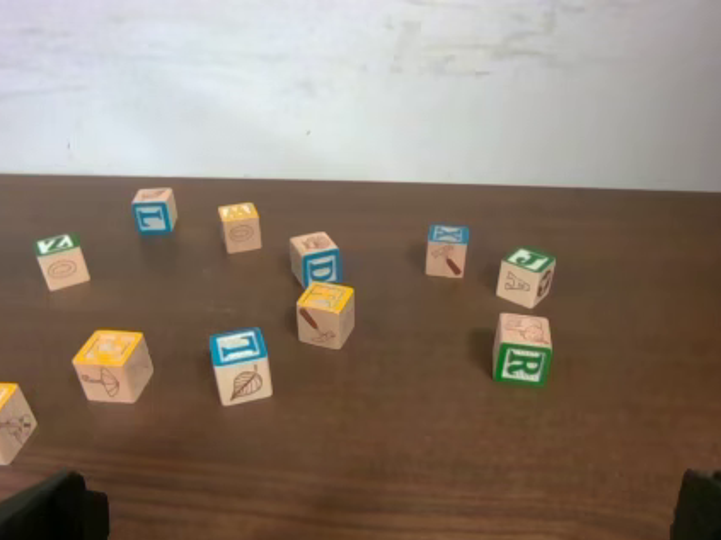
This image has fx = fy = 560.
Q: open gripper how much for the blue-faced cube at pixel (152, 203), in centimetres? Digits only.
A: 3.7
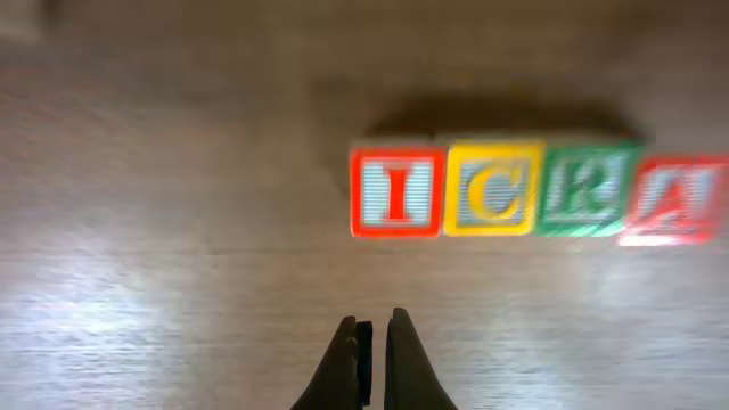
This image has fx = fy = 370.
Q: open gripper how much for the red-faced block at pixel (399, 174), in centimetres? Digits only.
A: 2.7
